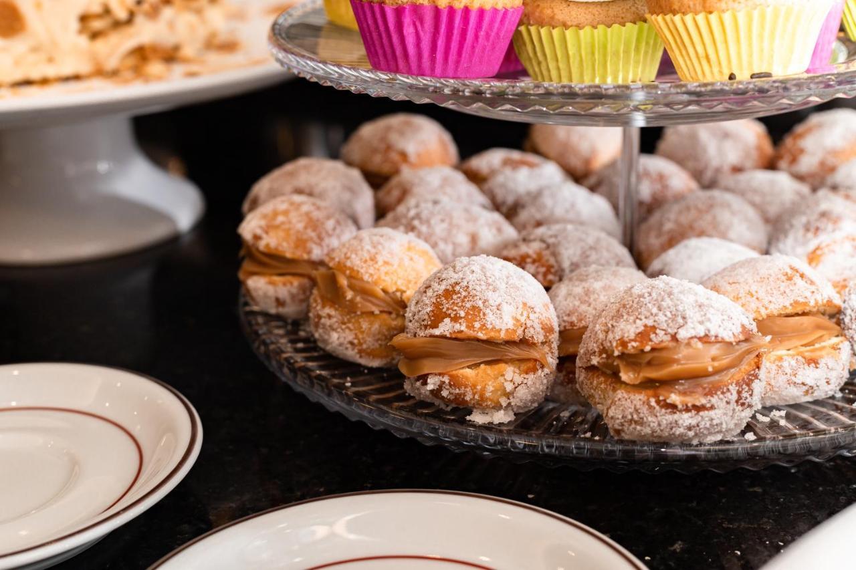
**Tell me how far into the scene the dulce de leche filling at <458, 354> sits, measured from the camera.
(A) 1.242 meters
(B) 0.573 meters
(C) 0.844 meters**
B

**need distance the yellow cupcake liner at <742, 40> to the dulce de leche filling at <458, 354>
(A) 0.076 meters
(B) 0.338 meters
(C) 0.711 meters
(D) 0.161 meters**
D

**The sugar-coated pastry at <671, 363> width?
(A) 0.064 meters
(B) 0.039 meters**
A

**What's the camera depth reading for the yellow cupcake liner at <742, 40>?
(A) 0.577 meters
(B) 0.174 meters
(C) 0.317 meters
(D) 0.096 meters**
A

